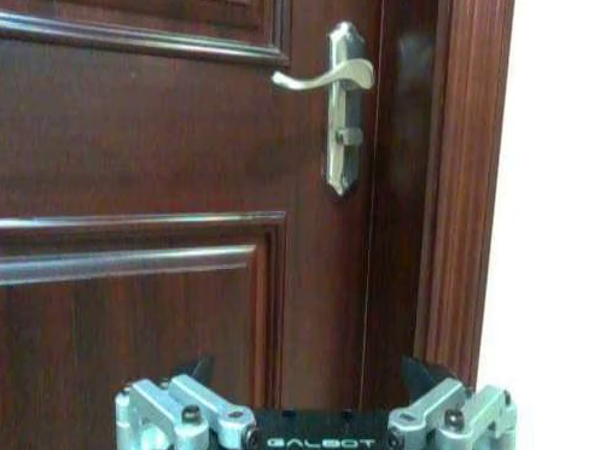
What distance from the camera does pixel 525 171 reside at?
49.0 centimetres

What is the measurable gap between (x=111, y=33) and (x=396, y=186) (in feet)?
1.098

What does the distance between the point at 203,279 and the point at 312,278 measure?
5.46 inches

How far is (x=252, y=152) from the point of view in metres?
0.458

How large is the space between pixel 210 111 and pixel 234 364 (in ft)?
0.759

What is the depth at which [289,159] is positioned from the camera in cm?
47.6

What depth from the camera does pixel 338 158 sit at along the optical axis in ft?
1.609

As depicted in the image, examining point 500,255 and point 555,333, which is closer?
point 500,255

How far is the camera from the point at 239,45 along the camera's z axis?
438 mm

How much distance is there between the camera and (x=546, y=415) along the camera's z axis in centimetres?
56.8

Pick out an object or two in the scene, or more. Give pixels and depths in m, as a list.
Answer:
- door (79, 302): 0.406 m

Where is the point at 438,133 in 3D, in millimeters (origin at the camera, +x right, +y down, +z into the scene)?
(149, -74, 427)

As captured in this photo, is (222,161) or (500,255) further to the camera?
(500,255)

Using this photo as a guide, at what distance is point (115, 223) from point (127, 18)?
0.157 meters

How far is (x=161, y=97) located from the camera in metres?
0.412

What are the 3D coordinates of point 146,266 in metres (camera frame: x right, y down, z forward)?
(-0.169, 0.034, 0.429)

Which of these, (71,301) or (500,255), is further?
(500,255)

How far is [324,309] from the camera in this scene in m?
0.521
